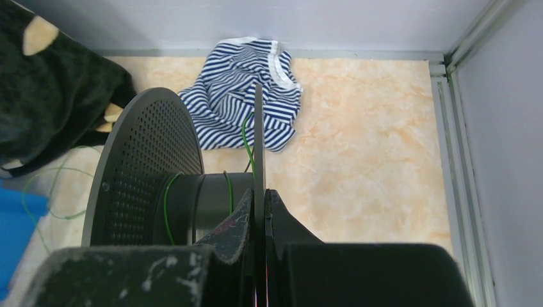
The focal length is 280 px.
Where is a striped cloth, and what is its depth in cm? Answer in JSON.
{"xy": [246, 62], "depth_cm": 52.2}
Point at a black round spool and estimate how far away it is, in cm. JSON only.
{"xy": [152, 151], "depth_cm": 15.4}
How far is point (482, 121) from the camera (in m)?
0.502
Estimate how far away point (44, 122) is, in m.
0.457
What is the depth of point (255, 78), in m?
0.496
